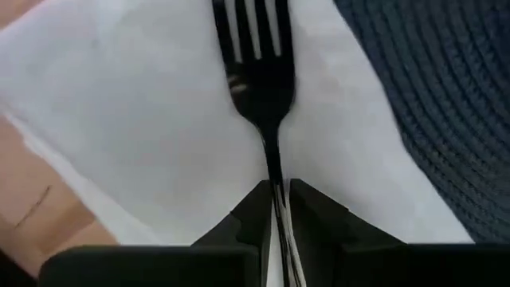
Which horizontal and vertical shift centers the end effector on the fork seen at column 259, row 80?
left by 0.9 cm, up by 4.5 cm
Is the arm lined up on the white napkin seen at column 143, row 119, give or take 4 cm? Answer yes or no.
no
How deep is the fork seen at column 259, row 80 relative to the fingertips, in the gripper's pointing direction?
0.6 cm
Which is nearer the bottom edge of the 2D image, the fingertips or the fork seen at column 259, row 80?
the fingertips
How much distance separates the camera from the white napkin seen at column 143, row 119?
10.5 cm
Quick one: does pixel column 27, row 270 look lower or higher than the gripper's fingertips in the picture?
lower
